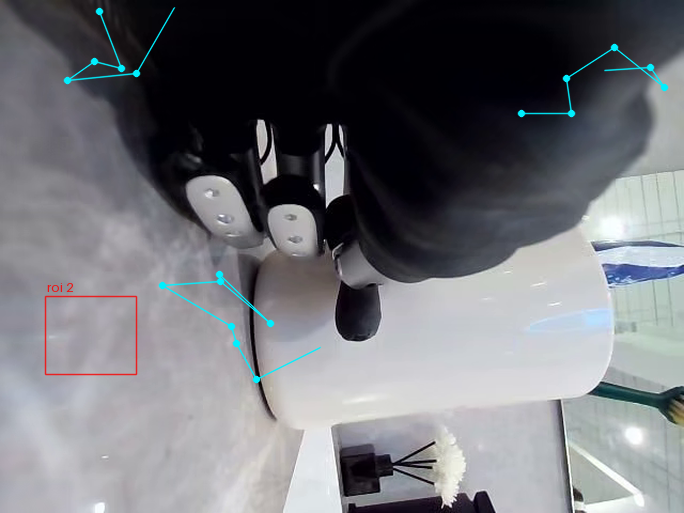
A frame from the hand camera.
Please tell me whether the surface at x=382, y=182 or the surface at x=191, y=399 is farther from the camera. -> surface at x=191, y=399
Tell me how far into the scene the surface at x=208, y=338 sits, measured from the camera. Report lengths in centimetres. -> 10.9
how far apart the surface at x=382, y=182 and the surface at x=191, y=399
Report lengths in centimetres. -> 8.4
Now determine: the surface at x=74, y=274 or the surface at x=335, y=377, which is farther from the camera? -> surface at x=335, y=377
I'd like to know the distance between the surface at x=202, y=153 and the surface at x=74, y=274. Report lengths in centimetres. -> 4.2
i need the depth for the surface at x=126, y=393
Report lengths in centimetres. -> 7.2
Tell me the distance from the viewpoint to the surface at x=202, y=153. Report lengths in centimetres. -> 8.6
